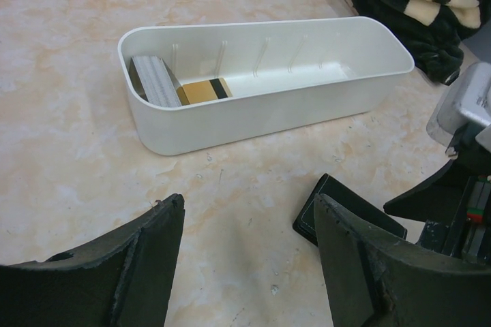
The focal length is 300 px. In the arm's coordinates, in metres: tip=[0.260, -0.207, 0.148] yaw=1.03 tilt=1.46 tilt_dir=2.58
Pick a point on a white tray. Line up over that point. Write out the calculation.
White tray: pixel (312, 71)
Going straight down, the gripper lands at: (213, 268)
Gap right in the picture ≈ 0.124 m
Gap up in the picture ≈ 0.282 m
Picture right, in the arm's axes = (cos(yaw), sin(yaw)) = (cos(1.03), sin(1.03)) = (0.515, 0.857)
Picture up, in the arm's axes = (-sin(yaw), cos(yaw)) = (-0.857, 0.515)
Move = gap right * picture right + gap up * picture up = 0.124 * (0.515, 0.857) + 0.282 * (-0.857, 0.515) = (-0.178, 0.251) m
New position = tip + move = (0.260, -0.207) + (-0.178, 0.251) = (0.082, 0.044) m
Length of the move = sqrt((-0.178)^2 + 0.251^2) = 0.308 m
Already lined up (within 0.02 m)? 0.308 >= 0.02, so no
